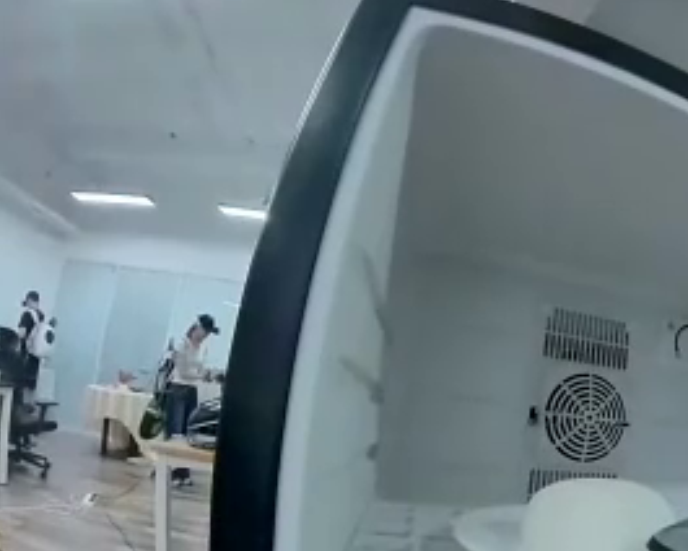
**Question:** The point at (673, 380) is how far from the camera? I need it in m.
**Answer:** From the lens, the point at (673, 380) is about 0.26 m away.

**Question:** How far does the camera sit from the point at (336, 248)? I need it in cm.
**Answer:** The estimated depth of the point at (336, 248) from the camera is 13 cm.

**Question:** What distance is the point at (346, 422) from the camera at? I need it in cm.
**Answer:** The range from the camera to the point at (346, 422) is 16 cm.

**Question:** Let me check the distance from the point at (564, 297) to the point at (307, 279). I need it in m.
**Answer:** The direct distance between the point at (564, 297) and the point at (307, 279) works out to 0.26 m.

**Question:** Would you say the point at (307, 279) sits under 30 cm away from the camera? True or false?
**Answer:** true

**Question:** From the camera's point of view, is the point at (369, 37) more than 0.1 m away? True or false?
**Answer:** true

